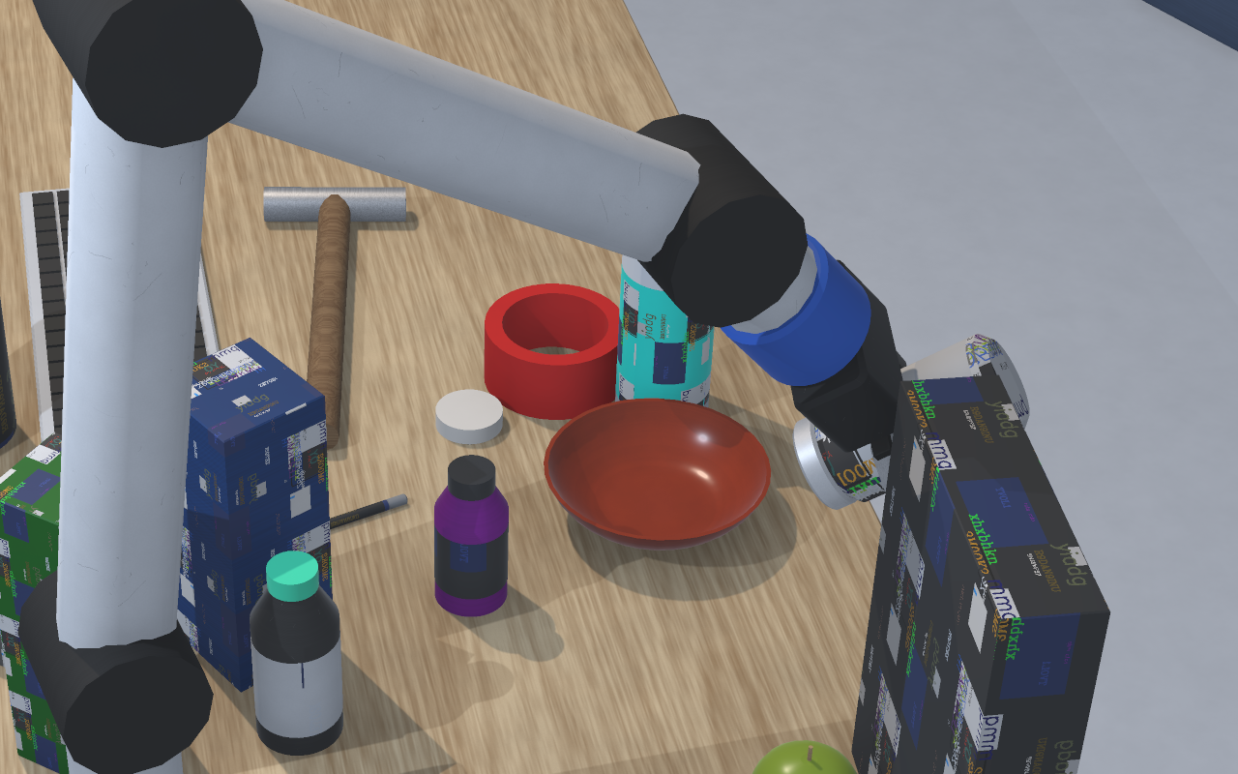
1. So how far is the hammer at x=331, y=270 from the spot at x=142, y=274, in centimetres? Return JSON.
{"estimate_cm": 72}
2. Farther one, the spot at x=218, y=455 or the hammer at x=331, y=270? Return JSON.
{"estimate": "hammer at x=331, y=270"}
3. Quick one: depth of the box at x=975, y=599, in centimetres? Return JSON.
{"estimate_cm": 125}
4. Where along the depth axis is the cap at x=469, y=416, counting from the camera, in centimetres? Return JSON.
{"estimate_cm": 176}
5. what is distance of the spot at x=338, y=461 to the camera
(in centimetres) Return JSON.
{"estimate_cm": 174}
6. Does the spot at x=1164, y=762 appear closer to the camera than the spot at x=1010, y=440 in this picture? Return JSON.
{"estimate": false}
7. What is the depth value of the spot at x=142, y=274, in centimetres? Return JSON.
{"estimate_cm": 116}
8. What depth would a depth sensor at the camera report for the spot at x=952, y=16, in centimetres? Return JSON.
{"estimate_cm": 380}
